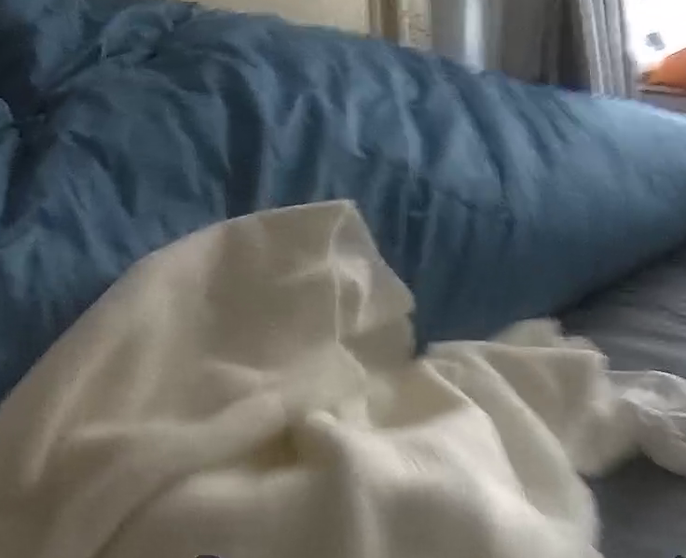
The blue duvet at (84, 149) — depth? Report lengths in meters.
=> 0.443 metres
How far is the spot at (237, 463) from me, looking through this camera? Report lengths in meters.
=> 0.339 metres
How far away from the viewer does the spot at (165, 162) sit? Report lengths in meters.
=> 0.464 metres
How far apart are the spot at (671, 285) and the blue duvet at (84, 149) in real space, point to point? Report lengths in meters.
=> 0.639 metres
Depth reading at the spot at (671, 285)? Report lengths in meters.
=> 0.748 metres
